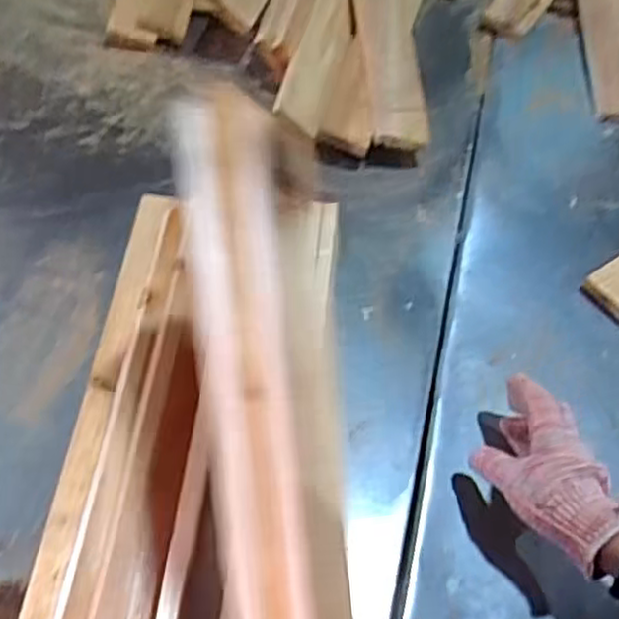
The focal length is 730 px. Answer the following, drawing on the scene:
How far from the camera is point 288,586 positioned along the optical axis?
37.9 cm

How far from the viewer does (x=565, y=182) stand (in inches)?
33.31

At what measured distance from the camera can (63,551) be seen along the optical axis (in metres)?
0.55

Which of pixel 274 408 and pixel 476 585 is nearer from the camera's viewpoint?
pixel 274 408

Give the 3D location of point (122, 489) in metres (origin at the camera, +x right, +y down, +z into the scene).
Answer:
(-0.142, 0.137, 0.535)

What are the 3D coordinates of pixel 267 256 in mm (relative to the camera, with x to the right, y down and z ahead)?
(-26, -31, 447)

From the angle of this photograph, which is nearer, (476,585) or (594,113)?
(476,585)

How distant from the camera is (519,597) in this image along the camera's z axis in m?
0.57

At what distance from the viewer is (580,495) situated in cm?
52.8

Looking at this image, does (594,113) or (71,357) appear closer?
(71,357)

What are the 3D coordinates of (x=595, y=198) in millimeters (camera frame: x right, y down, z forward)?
(311, -117, 840)

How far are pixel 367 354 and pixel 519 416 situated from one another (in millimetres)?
147

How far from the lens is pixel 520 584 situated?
1.899ft

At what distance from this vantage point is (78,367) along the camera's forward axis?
2.260ft

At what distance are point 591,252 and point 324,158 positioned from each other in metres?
0.30

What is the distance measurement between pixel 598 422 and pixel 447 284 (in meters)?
0.20

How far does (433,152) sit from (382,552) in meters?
0.46

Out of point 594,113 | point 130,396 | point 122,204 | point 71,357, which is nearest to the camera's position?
point 130,396

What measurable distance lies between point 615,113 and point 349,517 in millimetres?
606

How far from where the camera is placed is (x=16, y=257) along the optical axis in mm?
742

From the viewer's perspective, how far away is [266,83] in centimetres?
92.3

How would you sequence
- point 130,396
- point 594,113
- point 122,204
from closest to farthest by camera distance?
point 130,396 < point 122,204 < point 594,113

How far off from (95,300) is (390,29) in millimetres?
486
